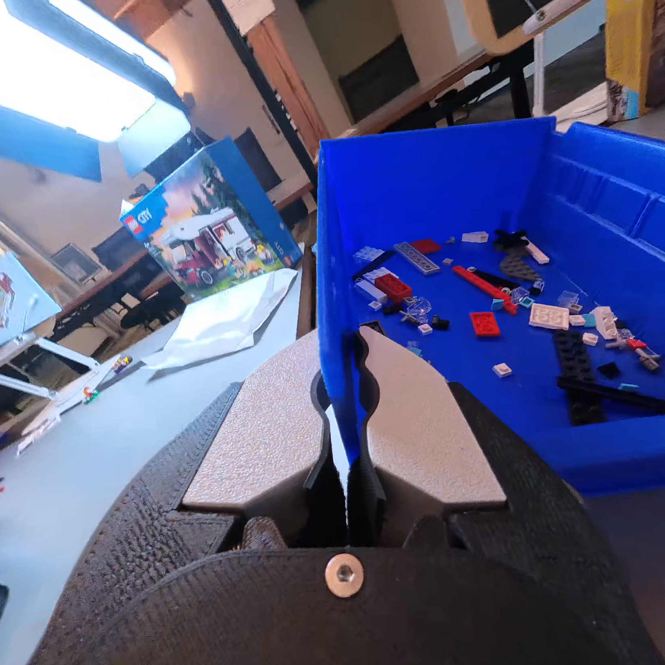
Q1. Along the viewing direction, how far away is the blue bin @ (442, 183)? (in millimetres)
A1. 314 millimetres

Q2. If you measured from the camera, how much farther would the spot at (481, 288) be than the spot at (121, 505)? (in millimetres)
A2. 206 millimetres

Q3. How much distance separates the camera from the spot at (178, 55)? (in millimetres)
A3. 5425 millimetres

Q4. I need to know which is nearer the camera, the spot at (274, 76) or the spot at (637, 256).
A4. the spot at (637, 256)

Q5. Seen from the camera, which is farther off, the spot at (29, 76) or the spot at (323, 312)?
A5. the spot at (29, 76)

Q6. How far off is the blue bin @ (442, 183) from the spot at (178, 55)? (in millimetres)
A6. 6991 millimetres

